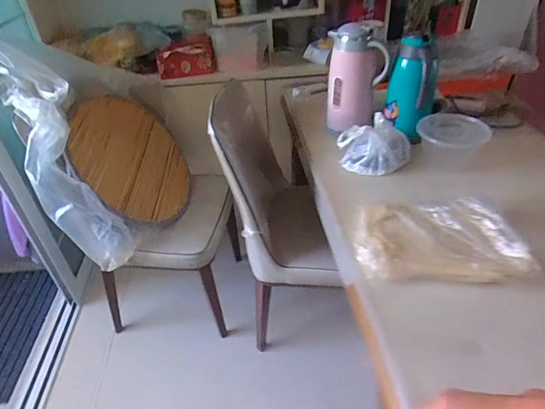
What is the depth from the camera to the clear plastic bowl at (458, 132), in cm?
101.4
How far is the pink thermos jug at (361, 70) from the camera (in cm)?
108.8
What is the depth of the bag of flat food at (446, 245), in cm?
76.0
